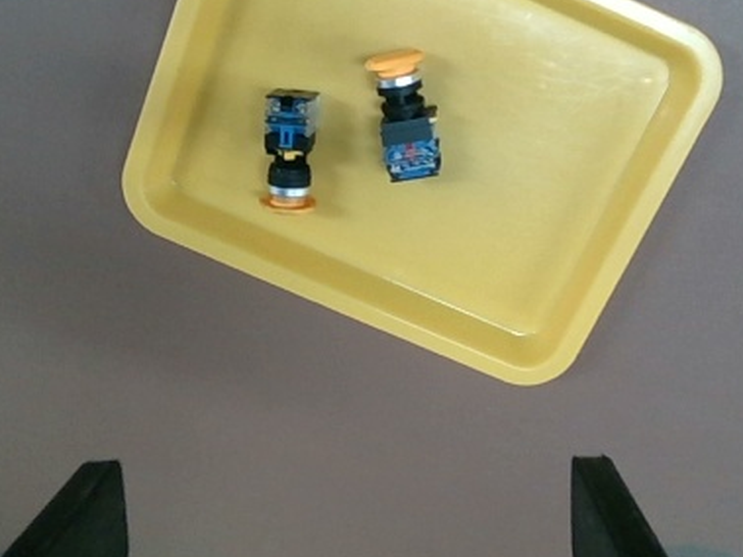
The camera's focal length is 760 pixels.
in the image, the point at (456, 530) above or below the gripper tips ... below
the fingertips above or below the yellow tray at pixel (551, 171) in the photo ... below
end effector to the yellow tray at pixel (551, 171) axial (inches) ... 14
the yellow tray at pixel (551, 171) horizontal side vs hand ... right
